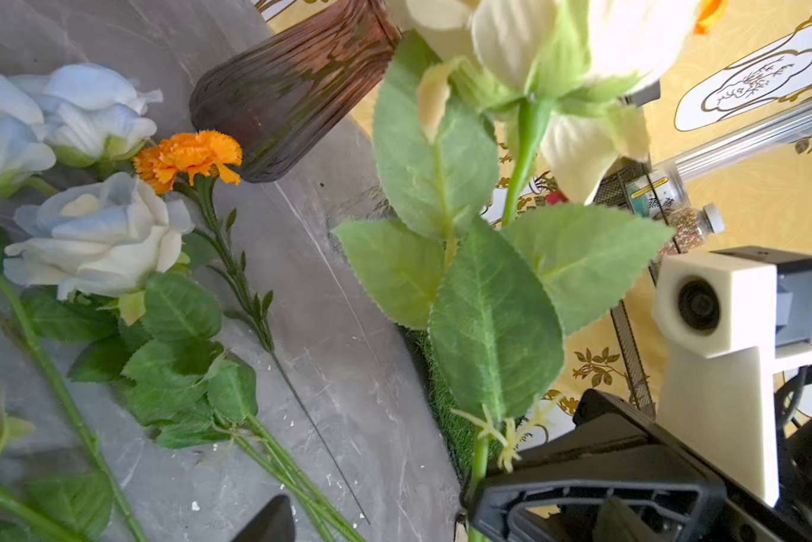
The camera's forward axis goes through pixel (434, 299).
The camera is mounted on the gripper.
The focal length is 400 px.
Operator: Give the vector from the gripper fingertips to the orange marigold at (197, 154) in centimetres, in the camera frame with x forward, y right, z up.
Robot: (20.0, -18.1, 14.8)
